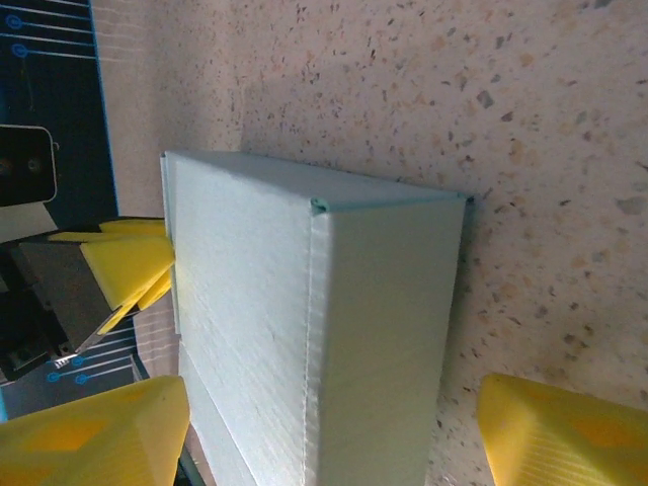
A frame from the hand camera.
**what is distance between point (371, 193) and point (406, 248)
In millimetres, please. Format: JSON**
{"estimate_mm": 15}

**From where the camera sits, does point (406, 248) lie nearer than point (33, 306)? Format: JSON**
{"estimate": true}

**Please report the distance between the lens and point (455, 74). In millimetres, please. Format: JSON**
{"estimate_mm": 102}

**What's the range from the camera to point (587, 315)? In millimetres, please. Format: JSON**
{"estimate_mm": 85}

